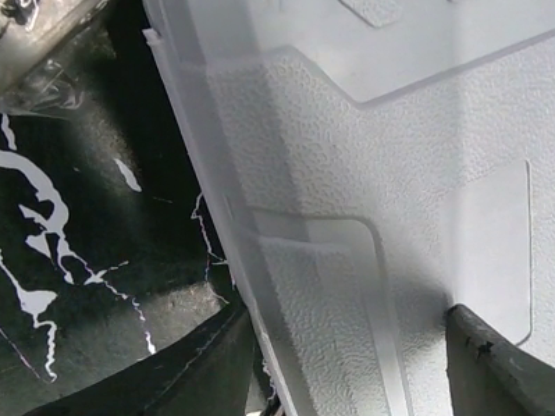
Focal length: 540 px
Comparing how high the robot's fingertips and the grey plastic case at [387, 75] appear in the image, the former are lower.
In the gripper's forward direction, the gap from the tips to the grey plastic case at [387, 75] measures 16 mm.
